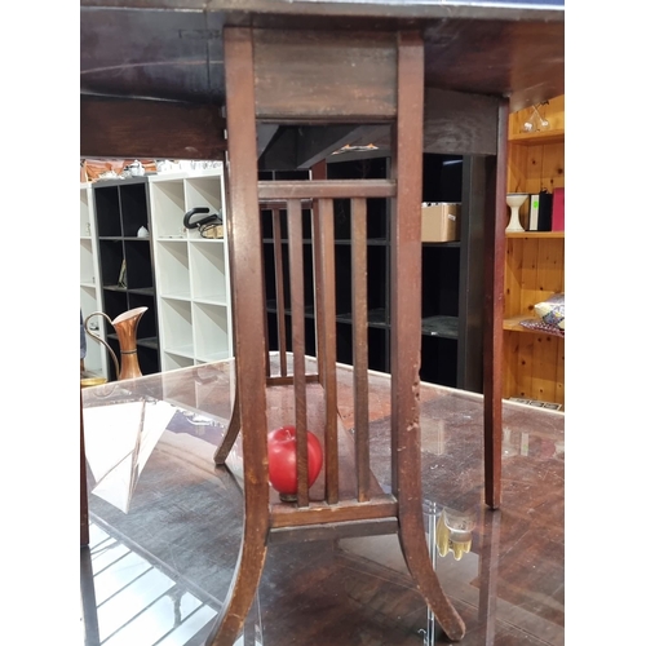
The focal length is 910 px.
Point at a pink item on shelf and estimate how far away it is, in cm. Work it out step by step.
Pixel: (558, 211)
Endpoints: (557, 230), (558, 189)
Size in pixels = √((558 - 557)² + (230 - 189)²) = 41 px
Real size ≈ 18.4 cm
Distance = focal length · real size / size in pixels = 910 · 18.4 / 41 = 408.4 cm
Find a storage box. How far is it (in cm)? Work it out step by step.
Pixel: (439, 221)
Endpoints: (436, 240), (445, 202)
Size in pixels = √((445 - 436)² + (240 - 202)²) = 39 px
Real size ≈ 18.2 cm
Distance = focal length · real size / size in pixels = 910 · 18.2 / 39 = 424.7 cm
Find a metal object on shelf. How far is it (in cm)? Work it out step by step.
Pixel: (124, 340)
Endpoints: (116, 317), (129, 377)
Size in pixels = √((129 - 116)² + (377 - 317)²) = 61 px
Real size ≈ 27.8 cm
Distance = focal length · real size / size in pixels = 910 · 27.8 / 61 = 414.7 cm
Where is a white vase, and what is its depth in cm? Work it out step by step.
Pixel: (516, 208)
Endpoints: (513, 231), (517, 193)
Size in pixels = √((517 - 513)² + (231 - 193)²) = 38 px
Real size ≈ 17.7 cm
Distance = focal length · real size / size in pixels = 910 · 17.7 / 38 = 423.9 cm
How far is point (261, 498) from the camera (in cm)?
215.2
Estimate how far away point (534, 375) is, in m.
4.464
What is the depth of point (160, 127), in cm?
249.3
